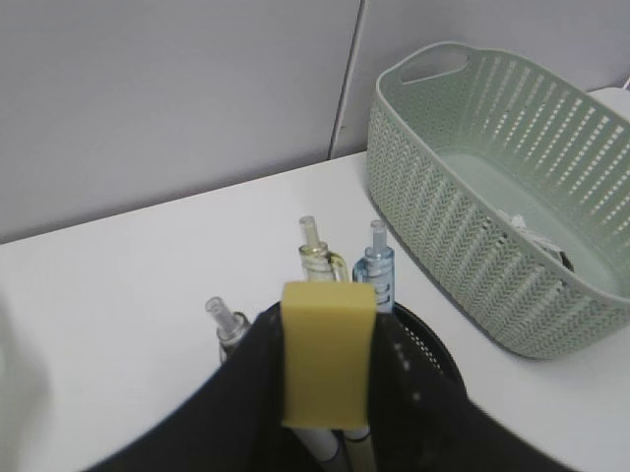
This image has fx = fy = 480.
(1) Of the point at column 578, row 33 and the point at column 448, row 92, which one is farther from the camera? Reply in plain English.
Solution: The point at column 578, row 33, by depth.
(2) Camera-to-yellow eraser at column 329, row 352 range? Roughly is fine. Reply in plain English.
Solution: That's 102 millimetres.
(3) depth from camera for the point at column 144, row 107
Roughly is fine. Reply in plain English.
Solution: Close to 286 millimetres.
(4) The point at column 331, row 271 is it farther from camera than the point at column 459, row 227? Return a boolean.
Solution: false
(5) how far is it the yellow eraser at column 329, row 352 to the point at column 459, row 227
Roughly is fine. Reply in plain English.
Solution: That's roughly 188 millimetres.
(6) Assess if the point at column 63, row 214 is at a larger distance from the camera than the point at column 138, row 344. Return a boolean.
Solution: true
